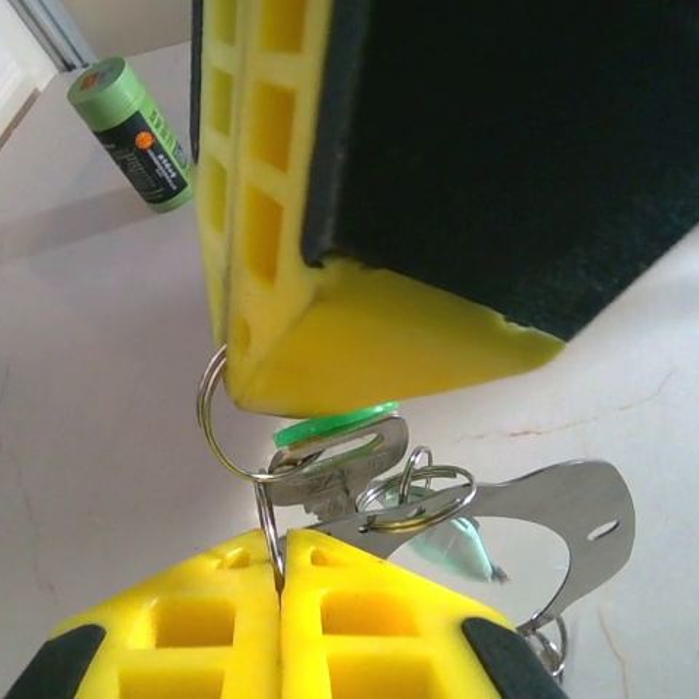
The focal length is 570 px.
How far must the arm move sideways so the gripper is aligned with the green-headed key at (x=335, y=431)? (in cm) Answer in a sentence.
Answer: I'd say 0.8 cm right.
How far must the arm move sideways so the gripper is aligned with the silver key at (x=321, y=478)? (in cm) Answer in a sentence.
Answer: I'd say 0.6 cm right.
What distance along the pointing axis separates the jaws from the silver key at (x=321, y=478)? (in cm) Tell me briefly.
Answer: 1.1 cm.
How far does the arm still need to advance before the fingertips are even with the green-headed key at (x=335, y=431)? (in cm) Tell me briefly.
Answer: About 1.0 cm.
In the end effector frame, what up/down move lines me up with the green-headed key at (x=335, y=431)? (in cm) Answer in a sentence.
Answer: Move 1.9 cm up.
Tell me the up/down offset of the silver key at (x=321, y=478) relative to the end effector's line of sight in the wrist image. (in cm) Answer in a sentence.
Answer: Shift 0.8 cm up to line up.
